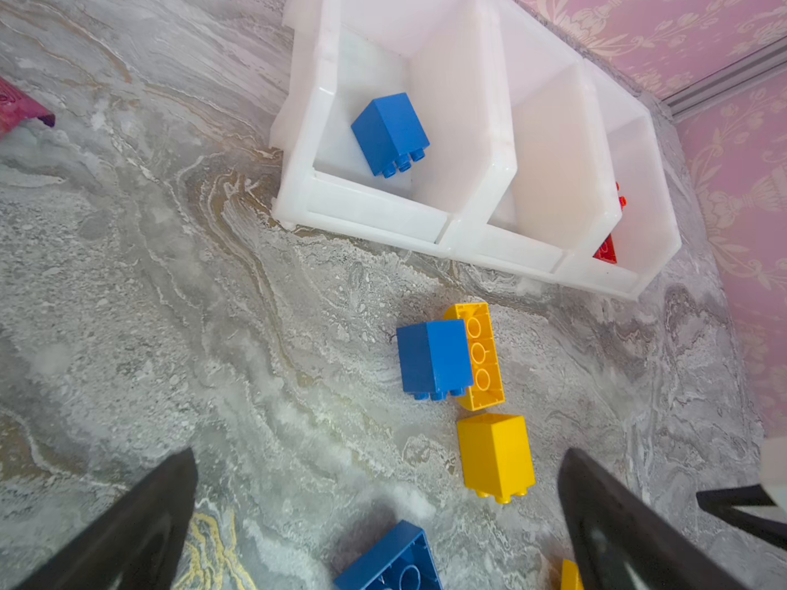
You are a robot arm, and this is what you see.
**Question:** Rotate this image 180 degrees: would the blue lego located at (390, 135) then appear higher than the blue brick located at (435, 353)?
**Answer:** no

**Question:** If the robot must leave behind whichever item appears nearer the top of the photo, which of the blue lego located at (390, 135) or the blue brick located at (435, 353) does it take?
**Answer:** the blue brick

